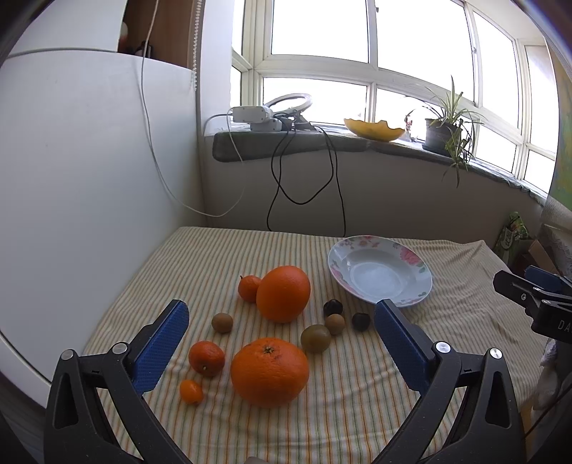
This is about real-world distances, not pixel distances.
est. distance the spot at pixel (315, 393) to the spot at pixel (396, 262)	26.3 centimetres
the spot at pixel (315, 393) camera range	17.7 centimetres
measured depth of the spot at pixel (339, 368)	20.2 centimetres
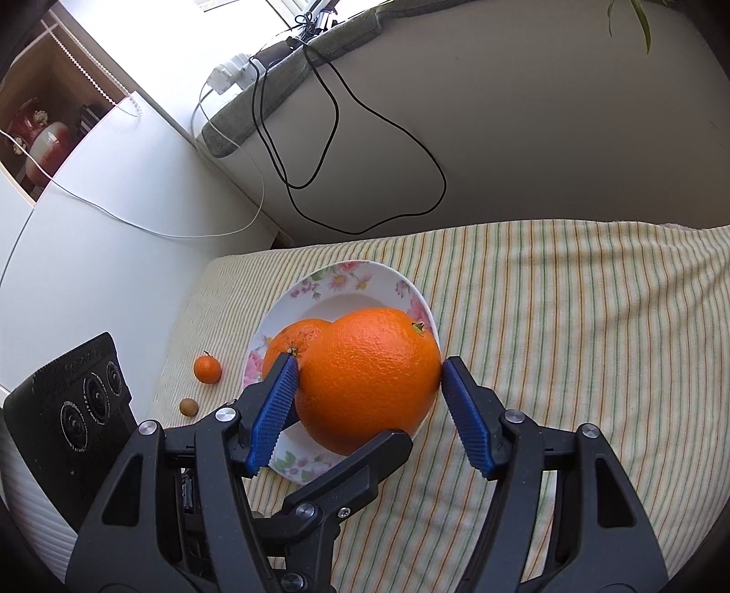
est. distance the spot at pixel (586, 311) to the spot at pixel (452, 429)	11.4 centimetres
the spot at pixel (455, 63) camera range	22.9 centimetres
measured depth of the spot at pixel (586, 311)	14.0 centimetres
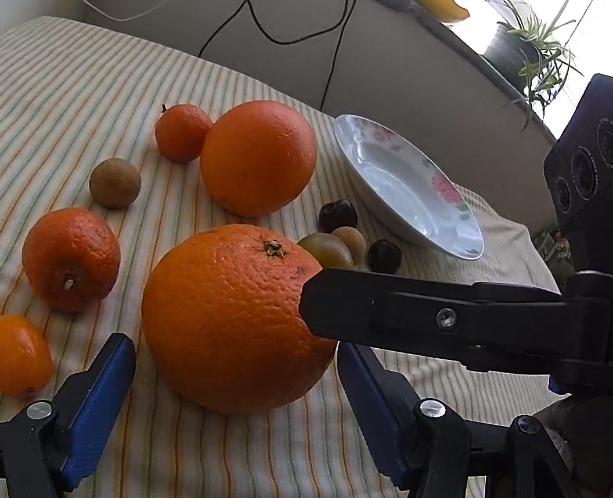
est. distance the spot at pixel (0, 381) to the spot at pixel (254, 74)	54.2 centimetres
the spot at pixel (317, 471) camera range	12.4 centimetres
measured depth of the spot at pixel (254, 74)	51.2 centimetres
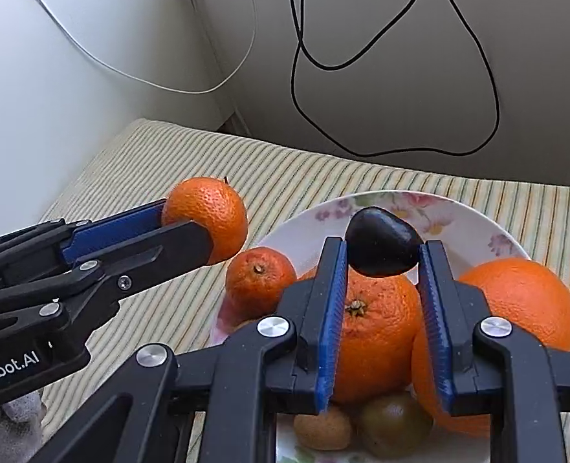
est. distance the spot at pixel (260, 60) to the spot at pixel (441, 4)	27.1 centimetres
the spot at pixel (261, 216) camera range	30.1 centimetres
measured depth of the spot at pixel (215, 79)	59.2 centimetres
